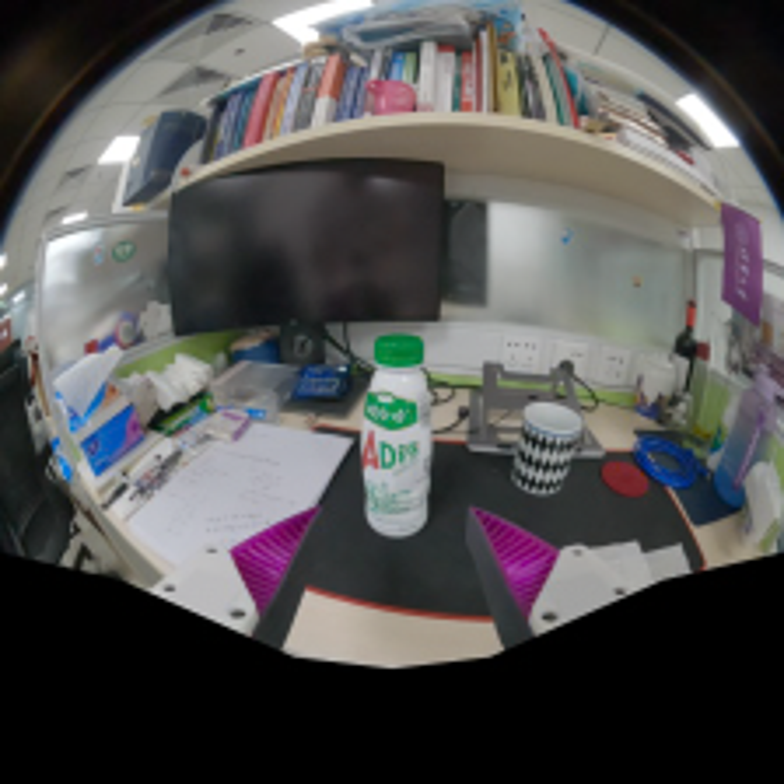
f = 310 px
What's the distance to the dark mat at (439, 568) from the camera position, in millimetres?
249
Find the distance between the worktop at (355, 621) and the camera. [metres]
0.196
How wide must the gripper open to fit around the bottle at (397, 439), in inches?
2.2
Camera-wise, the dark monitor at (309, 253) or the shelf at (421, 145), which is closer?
shelf
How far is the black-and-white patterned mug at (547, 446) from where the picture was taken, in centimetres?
31.5
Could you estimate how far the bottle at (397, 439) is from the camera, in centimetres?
24.1
